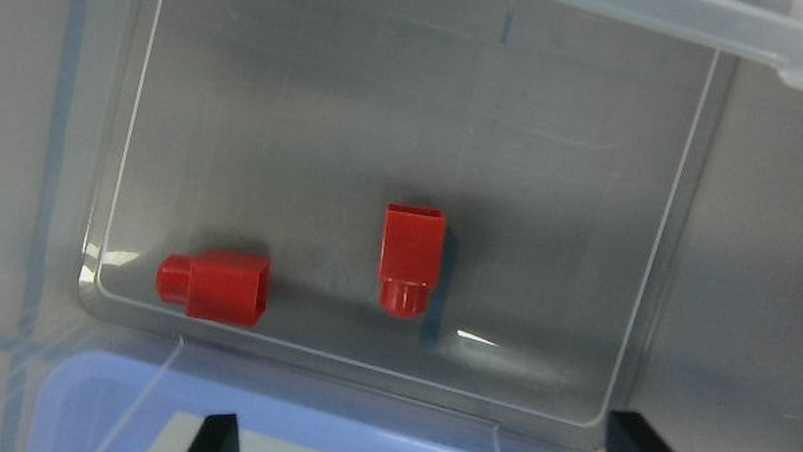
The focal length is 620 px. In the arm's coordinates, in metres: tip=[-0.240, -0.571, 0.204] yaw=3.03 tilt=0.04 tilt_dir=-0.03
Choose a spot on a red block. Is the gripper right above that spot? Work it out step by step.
Red block: at (220, 287)
Spot straight below the gripper: (413, 276)
Offset right in the picture ≈ -0.102 m
Offset up in the picture ≈ -0.006 m
Picture right, in the arm's axes = (cos(yaw), sin(yaw)) = (cos(3.03), sin(3.03)) = (-0.994, 0.111)
Picture up, in the arm's axes = (-sin(yaw), cos(yaw)) = (-0.111, -0.994)
Move = offset right * picture right + offset up * picture up = -0.102 * (-0.994, 0.111) + (-0.006) * (-0.111, -0.994) = (0.102, -0.005) m
New position = tip + move = (-0.240, -0.571) + (0.102, -0.005) = (-0.138, -0.576) m
Distance to move = sqrt(0.102^2 + (-0.005)^2) = 0.102 m
Lined up (within 0.02 m)? 0.102 >= 0.02, so no
